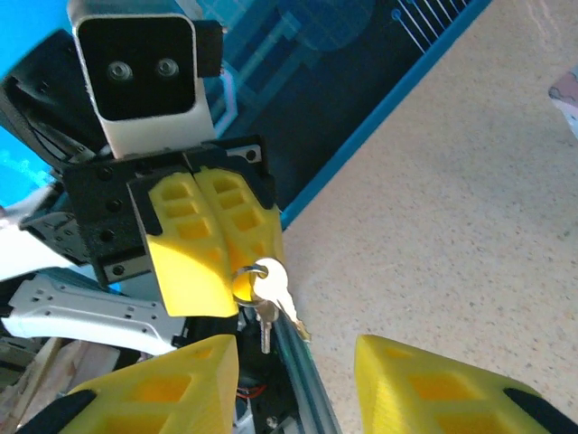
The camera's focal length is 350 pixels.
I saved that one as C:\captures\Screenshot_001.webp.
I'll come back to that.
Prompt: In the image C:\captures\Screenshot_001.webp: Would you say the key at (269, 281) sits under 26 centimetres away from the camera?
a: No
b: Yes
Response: b

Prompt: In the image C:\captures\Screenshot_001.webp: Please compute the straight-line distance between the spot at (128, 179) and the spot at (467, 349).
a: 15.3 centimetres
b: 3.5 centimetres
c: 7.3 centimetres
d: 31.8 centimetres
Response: d

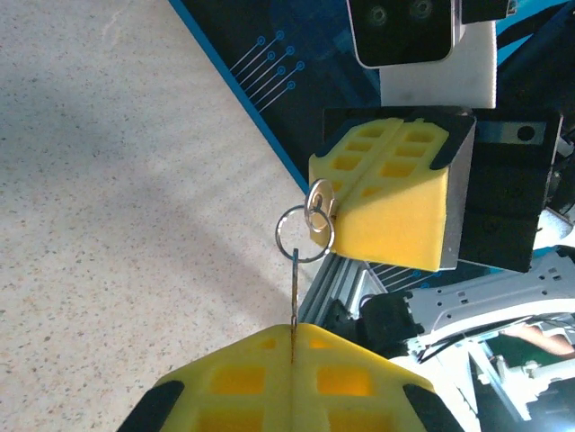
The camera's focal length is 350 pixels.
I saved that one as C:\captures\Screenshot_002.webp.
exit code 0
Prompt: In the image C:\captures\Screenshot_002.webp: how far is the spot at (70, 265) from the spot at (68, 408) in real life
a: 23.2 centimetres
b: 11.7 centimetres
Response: b

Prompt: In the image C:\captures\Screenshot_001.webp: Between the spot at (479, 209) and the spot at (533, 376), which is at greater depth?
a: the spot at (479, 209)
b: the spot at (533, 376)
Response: a

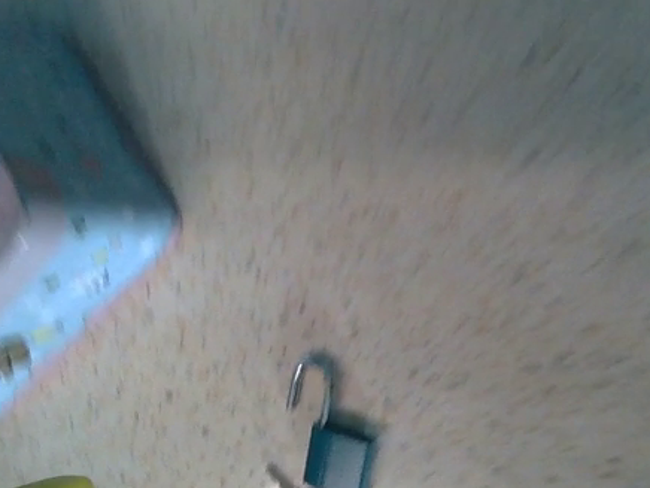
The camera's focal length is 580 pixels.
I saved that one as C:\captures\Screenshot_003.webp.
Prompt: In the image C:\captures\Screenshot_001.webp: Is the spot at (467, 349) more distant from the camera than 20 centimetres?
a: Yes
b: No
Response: a

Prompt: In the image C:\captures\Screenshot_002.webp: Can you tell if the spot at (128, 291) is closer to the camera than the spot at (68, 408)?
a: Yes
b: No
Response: b

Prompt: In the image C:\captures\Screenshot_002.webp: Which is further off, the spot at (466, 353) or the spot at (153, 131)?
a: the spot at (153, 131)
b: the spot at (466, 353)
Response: b

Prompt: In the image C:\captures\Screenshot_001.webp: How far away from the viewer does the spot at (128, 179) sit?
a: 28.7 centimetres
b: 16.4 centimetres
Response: b

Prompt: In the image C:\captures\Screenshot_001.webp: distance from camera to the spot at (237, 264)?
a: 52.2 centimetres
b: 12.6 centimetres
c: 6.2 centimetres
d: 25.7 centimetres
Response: b

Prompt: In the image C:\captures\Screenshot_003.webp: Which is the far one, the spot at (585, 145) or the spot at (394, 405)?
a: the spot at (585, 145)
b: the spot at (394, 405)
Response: b

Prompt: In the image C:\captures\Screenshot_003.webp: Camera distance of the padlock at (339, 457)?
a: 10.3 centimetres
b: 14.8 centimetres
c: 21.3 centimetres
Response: c

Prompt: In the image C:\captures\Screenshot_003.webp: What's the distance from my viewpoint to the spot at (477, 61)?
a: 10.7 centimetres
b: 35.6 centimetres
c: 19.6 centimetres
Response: c

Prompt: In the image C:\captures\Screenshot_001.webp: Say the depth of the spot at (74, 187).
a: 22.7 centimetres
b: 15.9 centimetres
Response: b

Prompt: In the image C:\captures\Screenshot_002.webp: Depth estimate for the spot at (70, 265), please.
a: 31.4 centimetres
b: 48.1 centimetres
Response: a

